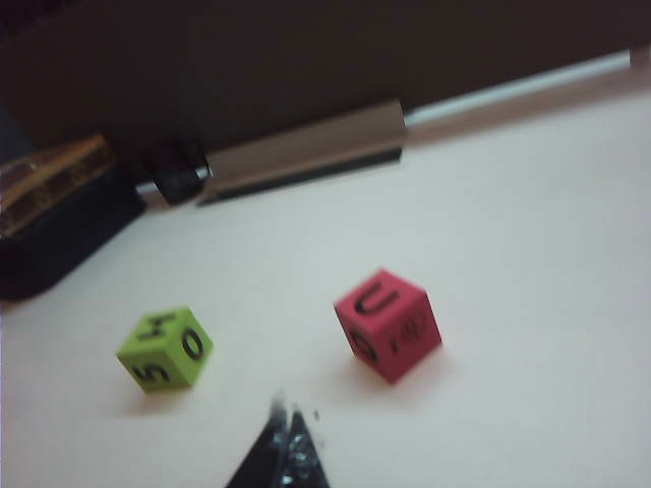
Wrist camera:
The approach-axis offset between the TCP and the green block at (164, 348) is 21.9cm.
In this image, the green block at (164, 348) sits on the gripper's left.
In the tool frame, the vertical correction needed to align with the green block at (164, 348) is 19.6cm down.
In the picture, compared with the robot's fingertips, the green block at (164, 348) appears higher.
